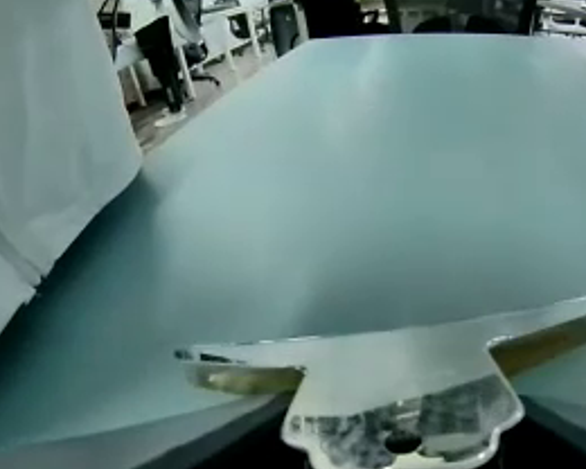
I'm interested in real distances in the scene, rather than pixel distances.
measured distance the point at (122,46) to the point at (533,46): 120.8 in
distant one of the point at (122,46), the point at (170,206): The point at (122,46)
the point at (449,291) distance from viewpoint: 6.0 in
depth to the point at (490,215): 7.2 in
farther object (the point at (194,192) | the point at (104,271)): The point at (194,192)
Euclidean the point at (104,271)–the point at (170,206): 2.8 in
